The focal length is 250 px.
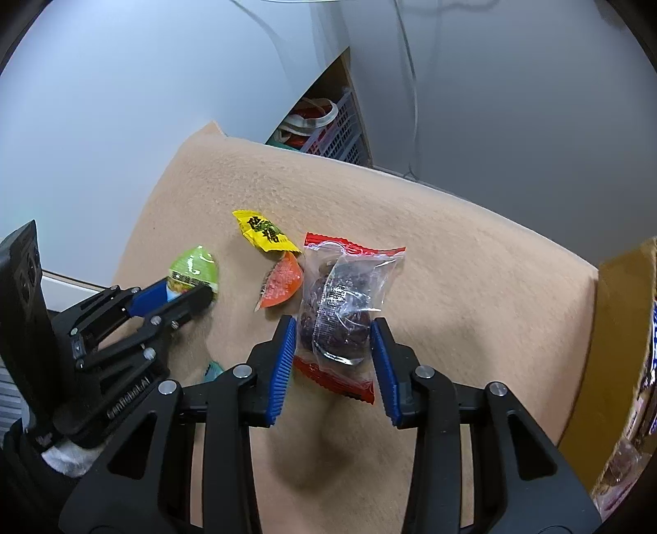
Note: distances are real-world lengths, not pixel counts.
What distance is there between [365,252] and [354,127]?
25.14 inches

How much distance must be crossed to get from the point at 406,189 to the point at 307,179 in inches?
2.68

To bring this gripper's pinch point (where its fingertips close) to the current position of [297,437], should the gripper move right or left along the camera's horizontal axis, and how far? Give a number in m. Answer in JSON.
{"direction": "left", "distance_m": 0.021}

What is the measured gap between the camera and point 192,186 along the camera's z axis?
0.209m

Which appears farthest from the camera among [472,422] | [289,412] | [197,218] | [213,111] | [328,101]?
[328,101]

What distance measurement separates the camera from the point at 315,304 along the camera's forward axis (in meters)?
0.112

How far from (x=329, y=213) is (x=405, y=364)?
4.12 inches

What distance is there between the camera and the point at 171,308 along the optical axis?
0.136m

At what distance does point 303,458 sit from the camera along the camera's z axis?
122mm

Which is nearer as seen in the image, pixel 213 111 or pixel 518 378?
pixel 518 378

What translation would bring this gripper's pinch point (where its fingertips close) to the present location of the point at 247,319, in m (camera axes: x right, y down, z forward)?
(-0.055, 0.003, 0.028)

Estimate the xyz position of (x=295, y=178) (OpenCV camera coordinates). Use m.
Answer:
(-0.024, -0.058, 0.174)

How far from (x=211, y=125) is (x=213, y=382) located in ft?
0.982

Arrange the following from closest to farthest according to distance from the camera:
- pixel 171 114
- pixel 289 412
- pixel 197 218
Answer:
pixel 289 412, pixel 197 218, pixel 171 114

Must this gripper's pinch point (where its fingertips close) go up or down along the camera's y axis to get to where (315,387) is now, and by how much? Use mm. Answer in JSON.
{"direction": "down", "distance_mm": 38}

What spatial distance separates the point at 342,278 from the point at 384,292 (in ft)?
0.076

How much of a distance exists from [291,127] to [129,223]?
1.403 ft

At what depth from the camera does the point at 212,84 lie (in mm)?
240

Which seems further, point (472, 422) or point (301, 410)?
point (301, 410)

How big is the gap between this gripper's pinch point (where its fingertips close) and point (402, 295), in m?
0.042

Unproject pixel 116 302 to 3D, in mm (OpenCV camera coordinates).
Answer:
(-155, 31, 134)

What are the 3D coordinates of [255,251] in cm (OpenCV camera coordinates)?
(-5.1, -0.6, 16.9)

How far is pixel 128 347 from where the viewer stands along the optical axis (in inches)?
3.93

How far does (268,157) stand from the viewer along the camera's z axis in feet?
0.617

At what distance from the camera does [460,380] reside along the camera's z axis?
0.370 feet

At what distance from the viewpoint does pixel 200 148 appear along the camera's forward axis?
0.739ft

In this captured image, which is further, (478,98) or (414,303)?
(478,98)
